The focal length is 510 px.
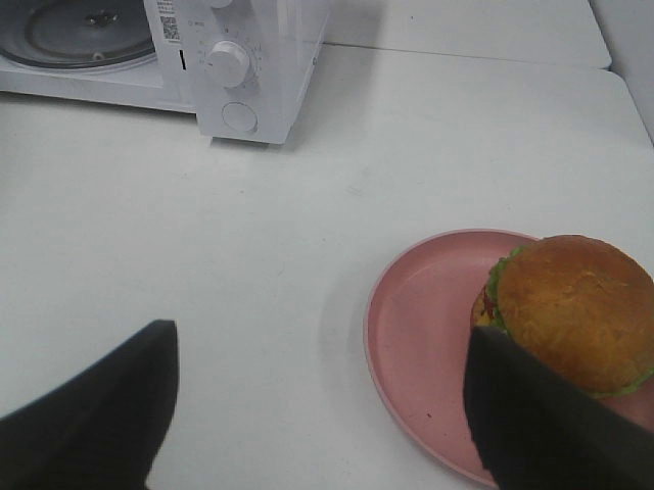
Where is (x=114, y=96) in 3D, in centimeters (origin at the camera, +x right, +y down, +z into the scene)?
(-22.2, -13.5, 53.7)

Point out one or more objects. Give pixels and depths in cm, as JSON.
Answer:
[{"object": "pink plate", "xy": [429, 337], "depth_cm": 39.4}, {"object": "burger", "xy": [572, 311], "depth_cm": 31.3}]

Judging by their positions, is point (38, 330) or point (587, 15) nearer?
point (38, 330)

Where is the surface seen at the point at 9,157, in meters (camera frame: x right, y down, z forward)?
(-0.328, -0.071, 0.533)

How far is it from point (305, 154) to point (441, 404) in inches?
11.31

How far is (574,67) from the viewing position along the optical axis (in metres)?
0.646

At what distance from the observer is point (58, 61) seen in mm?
549

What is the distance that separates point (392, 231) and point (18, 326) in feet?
1.044

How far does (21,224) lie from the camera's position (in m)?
0.473

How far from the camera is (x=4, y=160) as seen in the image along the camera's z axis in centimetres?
53.0

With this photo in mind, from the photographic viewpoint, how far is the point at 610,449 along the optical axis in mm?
72

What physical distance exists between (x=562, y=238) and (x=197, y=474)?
28.9cm

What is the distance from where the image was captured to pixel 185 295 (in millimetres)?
425

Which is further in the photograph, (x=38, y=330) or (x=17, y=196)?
(x=17, y=196)

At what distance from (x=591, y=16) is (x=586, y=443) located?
80.0cm

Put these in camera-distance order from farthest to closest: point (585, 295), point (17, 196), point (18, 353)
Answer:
1. point (17, 196)
2. point (18, 353)
3. point (585, 295)

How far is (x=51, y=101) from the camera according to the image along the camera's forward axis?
596mm

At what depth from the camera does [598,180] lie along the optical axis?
1.696 ft
